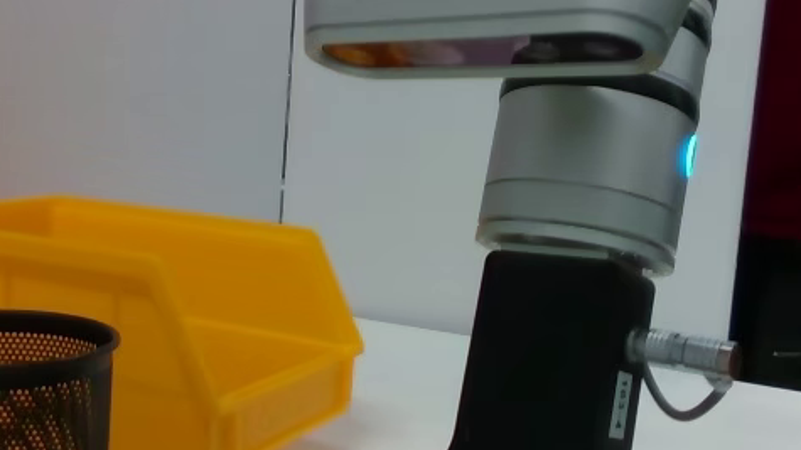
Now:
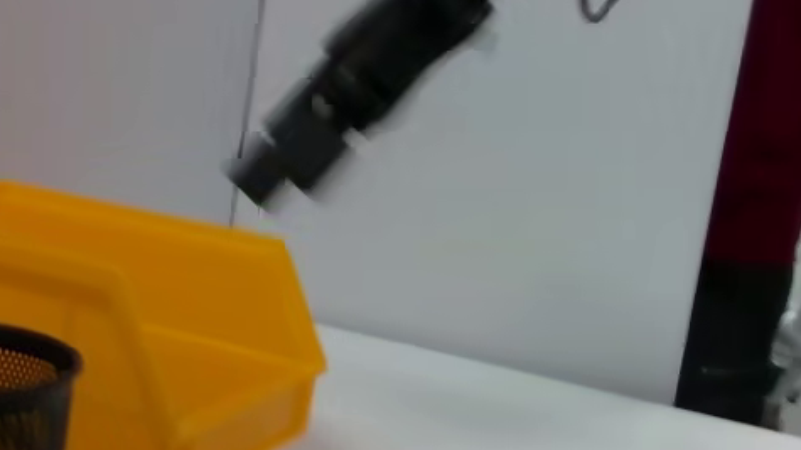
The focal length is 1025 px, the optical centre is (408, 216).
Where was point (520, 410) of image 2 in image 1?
hidden
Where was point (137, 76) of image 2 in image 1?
[178, 91]
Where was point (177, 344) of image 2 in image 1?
[224, 335]
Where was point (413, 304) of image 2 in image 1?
[459, 293]
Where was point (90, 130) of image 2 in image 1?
[136, 144]
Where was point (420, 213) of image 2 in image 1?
[460, 204]
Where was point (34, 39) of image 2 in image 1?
[78, 61]
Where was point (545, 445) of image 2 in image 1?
hidden
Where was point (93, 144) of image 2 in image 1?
[140, 157]
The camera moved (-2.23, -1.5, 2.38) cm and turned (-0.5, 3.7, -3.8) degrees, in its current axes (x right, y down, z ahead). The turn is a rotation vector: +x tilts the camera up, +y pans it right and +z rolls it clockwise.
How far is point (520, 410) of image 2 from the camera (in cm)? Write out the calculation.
In image 1: hidden, so can't triangulate
Depth ≈ 72.6 cm
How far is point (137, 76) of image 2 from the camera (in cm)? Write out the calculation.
In image 1: (178, 91)
Lens distortion: small
With the camera's turn undone = (178, 91) rotated by (0.5, -3.7, 3.8) degrees = (116, 62)
Disparity in x = 116 - 137 = -21 px
Pixels from centre = 116 - 408 = -292 px
Depth = (focal length × move right - pixels from centre × move ahead) / disparity = (1025 × (-2.23) - (-292) × 2.38) / (-21) = (-2285.75 - (-694.96)) / (-21) = -1590.79 / (-21) = 75.8 cm
